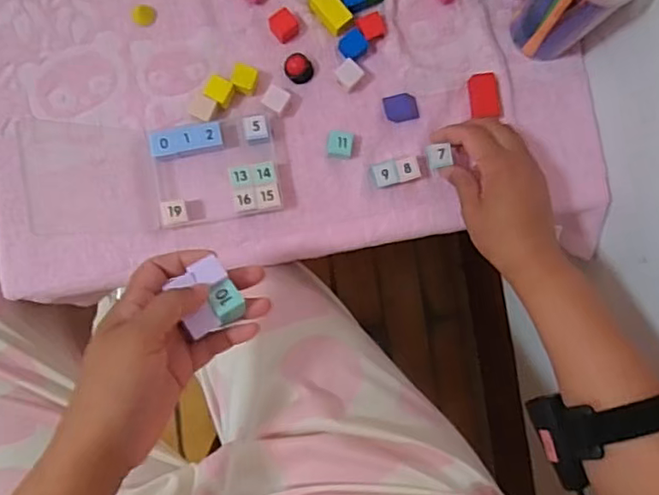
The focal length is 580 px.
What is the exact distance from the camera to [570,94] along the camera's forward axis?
0.57m

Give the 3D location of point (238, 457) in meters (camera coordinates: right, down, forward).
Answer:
(-0.074, 0.171, 0.470)

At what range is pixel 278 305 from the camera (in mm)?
515

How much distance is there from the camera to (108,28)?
54.1cm

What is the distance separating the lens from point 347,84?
537 millimetres

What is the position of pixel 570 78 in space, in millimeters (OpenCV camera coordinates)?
(238, -167, 572)

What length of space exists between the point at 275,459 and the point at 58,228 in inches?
11.10

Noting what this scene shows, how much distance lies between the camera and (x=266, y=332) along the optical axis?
0.50m

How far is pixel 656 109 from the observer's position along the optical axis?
0.49 metres

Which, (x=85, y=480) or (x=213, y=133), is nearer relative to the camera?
(x=85, y=480)

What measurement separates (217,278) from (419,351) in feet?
2.52

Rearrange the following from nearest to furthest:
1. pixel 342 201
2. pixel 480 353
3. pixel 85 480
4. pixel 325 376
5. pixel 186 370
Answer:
pixel 85 480, pixel 186 370, pixel 325 376, pixel 342 201, pixel 480 353

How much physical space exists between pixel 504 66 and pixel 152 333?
417 millimetres

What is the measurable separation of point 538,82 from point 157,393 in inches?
17.91

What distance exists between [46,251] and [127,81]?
171 millimetres

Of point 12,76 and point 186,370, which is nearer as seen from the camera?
point 186,370

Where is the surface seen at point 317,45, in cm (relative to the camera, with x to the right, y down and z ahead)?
(-1.1, -19.0, 54.6)

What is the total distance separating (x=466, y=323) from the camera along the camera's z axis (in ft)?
3.54

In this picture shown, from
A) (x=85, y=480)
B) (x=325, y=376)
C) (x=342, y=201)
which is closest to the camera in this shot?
(x=85, y=480)

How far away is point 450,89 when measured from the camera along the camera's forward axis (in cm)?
55.2

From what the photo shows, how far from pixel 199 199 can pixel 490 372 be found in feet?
2.38

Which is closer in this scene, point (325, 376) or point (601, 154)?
point (325, 376)

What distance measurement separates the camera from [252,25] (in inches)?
21.54
